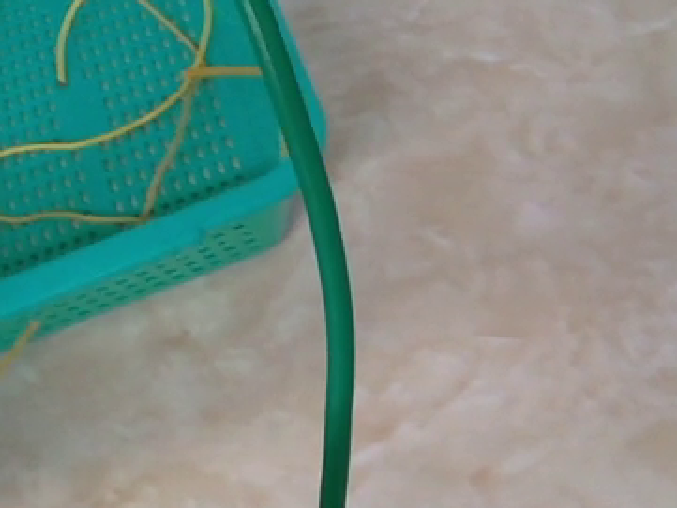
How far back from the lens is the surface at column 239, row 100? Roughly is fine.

44cm.

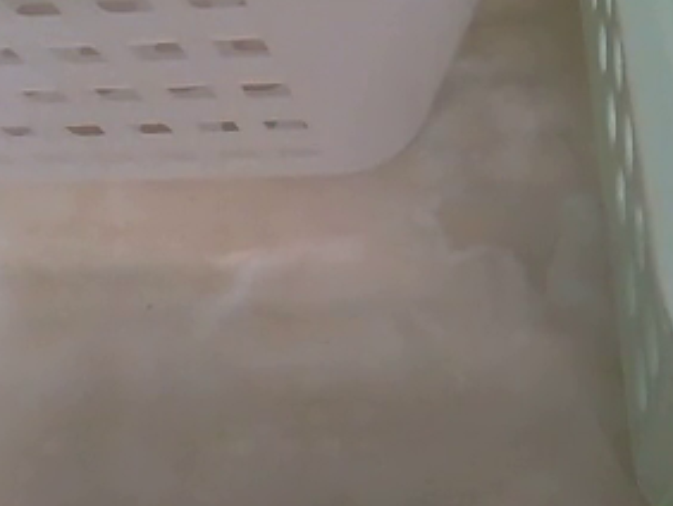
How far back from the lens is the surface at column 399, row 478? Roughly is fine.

15cm.

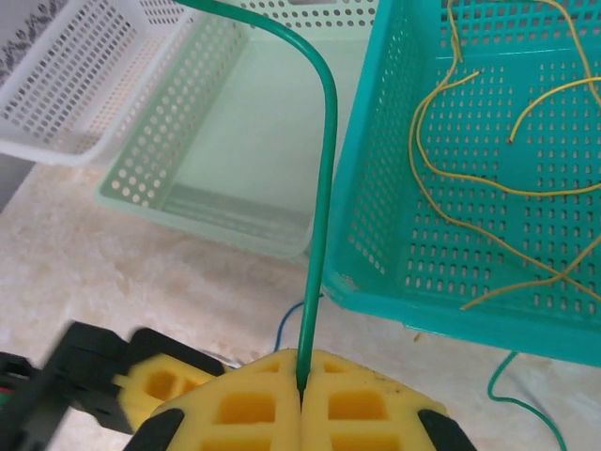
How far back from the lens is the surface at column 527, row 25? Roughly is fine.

36cm.

